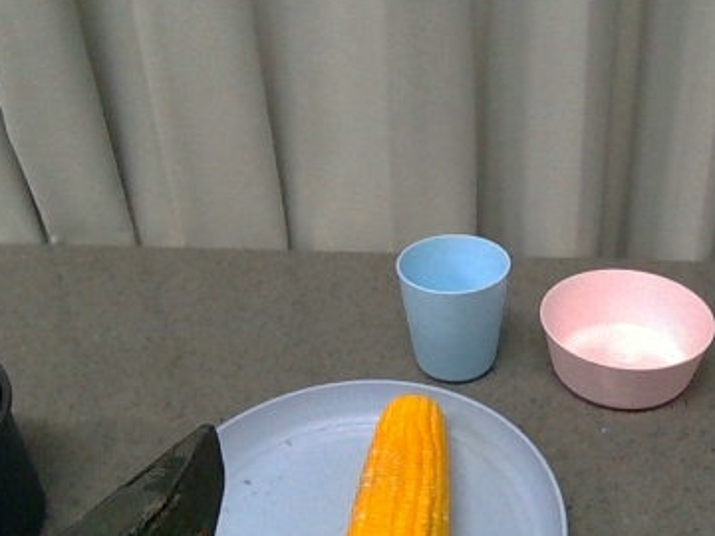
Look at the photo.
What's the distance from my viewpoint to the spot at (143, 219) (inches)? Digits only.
30.1
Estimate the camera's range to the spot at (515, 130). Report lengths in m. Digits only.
0.663
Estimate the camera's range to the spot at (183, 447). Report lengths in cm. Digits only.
9.5
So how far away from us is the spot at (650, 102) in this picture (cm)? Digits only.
64.6
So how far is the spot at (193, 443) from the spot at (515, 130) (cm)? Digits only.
60.4
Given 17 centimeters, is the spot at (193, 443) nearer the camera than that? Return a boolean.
true
